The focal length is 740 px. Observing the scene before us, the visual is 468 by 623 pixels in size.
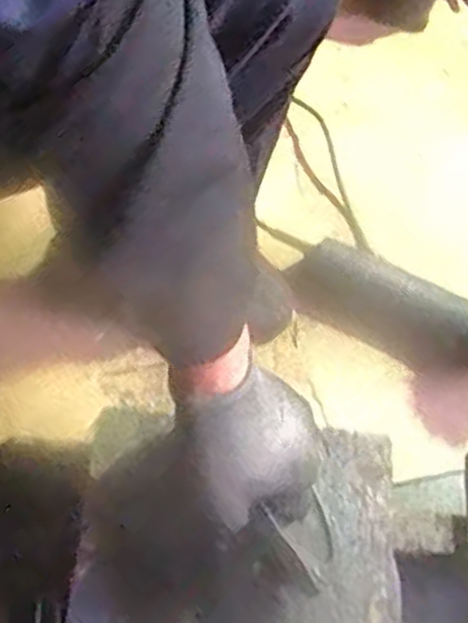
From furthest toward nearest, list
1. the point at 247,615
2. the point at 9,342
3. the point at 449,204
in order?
1. the point at 449,204
2. the point at 9,342
3. the point at 247,615

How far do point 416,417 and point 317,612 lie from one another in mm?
253

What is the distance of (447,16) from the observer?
1042 millimetres

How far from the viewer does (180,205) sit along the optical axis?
35.7 cm

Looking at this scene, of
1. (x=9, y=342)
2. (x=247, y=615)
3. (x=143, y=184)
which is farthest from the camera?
(x=9, y=342)

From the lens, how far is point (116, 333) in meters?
0.764

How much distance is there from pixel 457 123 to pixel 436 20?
0.657 feet

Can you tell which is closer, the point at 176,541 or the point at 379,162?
the point at 176,541

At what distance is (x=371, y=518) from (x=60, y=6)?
0.480 m

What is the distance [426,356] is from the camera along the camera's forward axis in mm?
792

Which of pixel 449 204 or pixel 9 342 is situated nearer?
pixel 9 342

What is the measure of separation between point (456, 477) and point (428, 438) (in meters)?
0.044

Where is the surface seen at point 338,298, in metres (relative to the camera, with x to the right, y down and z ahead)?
(0.115, -0.015, 0.815)

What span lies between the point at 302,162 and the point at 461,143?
0.749 ft

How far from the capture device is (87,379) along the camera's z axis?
745 millimetres

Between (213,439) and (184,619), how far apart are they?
20.4 cm

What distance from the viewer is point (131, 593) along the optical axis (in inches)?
22.79

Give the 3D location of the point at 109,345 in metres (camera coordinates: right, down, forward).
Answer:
(-0.126, 0.032, 0.761)

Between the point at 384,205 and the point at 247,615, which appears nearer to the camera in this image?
the point at 247,615

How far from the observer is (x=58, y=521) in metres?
0.679

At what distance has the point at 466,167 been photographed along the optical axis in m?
0.939

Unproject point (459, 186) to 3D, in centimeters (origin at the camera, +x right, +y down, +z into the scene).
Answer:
(28.9, -16.1, 93.2)

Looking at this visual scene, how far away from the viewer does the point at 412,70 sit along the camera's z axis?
99.8 cm
